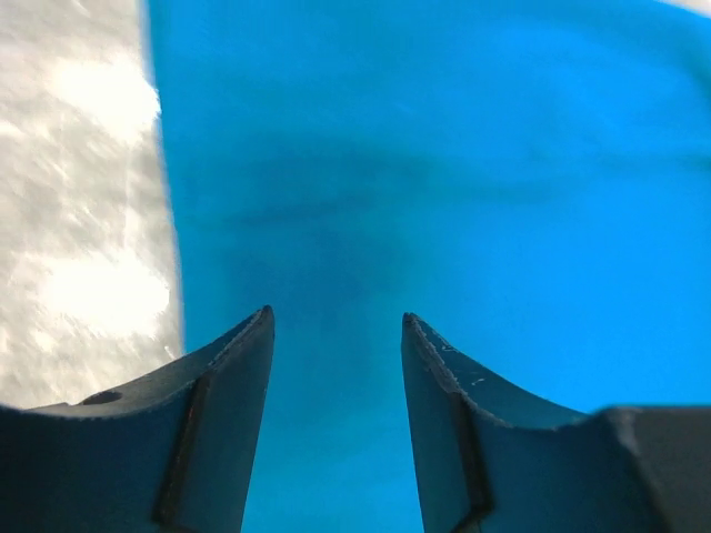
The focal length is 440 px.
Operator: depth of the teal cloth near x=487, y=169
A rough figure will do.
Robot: 21 cm
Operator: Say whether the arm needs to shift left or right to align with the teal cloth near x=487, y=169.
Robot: right
